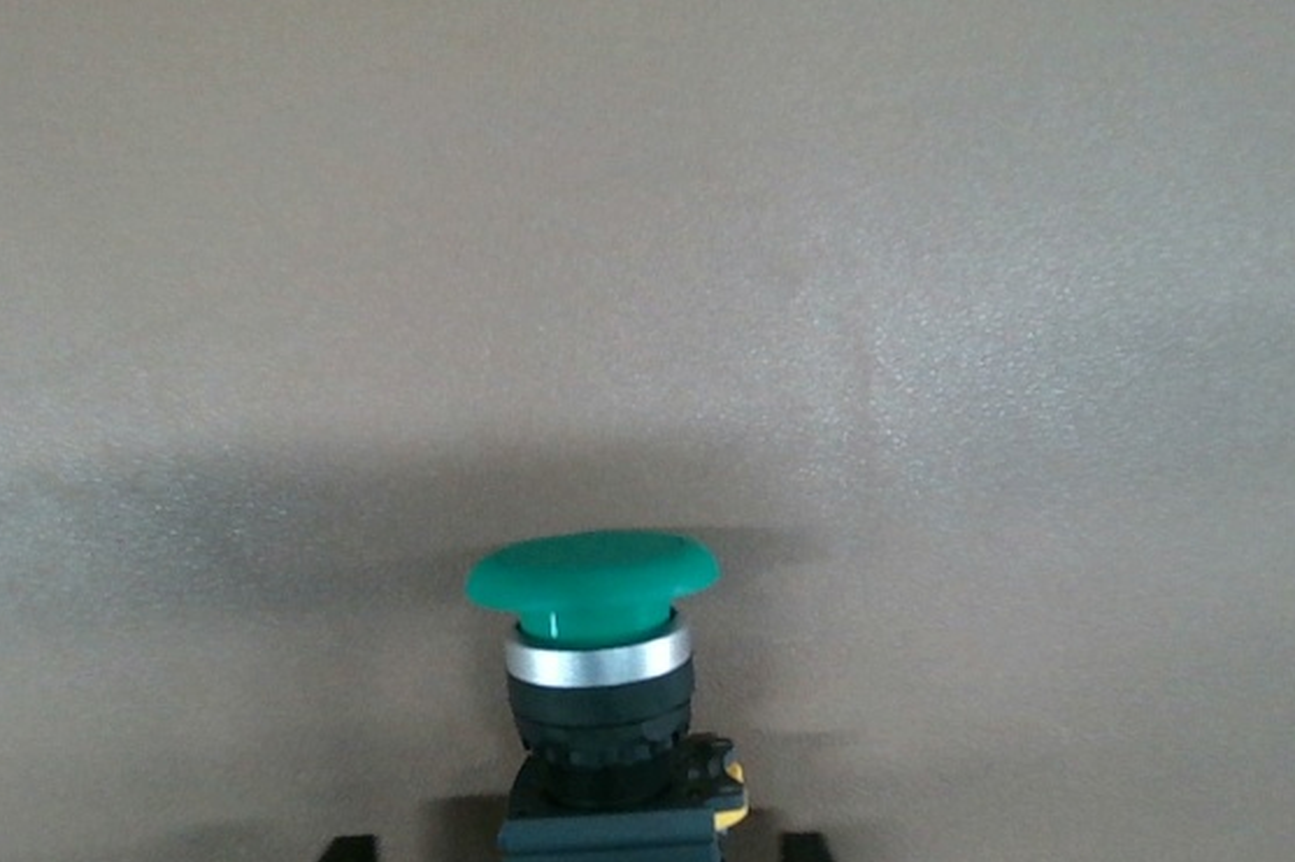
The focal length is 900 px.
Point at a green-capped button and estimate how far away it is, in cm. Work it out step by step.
Location: (598, 588)
Opposite edges: (468, 588), (703, 588)
Size in the image = 703 - 468 = 235 px
True size: about 3.6 cm
Distance = focal length * true size / size in the image = 900 * 3.6 / 235 = 13.8 cm
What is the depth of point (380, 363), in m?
0.153
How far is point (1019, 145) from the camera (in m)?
0.148
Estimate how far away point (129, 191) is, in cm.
15.1
